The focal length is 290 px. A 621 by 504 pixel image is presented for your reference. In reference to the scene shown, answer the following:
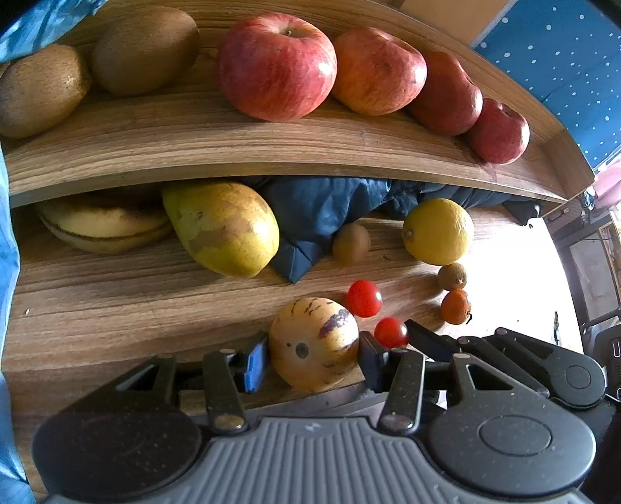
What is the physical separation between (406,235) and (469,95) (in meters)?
0.122

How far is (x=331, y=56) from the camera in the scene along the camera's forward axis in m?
0.112

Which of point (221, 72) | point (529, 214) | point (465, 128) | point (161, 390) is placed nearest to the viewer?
point (161, 390)

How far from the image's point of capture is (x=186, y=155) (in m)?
0.121

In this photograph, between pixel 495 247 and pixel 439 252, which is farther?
pixel 495 247

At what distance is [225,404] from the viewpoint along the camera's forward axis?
0.067m

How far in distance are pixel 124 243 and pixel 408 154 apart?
0.622ft

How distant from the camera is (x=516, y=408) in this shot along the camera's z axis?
0.056m

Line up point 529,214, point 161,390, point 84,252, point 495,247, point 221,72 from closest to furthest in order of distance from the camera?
point 161,390 < point 221,72 < point 84,252 < point 495,247 < point 529,214

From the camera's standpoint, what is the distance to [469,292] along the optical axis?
0.248 metres

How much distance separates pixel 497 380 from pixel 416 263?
170 mm

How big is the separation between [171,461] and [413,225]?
8.07 inches

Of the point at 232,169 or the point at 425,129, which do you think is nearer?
the point at 232,169

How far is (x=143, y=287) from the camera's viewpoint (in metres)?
0.154

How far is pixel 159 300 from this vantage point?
15.5cm

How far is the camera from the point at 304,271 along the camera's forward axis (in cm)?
19.0

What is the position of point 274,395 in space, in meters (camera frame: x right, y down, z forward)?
(-0.022, 0.073, 0.154)

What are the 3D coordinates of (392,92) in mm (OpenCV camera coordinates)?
(47, -105, 143)

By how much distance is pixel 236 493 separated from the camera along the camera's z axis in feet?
0.129

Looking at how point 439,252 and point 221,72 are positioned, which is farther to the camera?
point 439,252

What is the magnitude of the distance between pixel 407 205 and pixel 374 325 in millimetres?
104

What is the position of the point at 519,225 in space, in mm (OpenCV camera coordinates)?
(301, -64, 337)
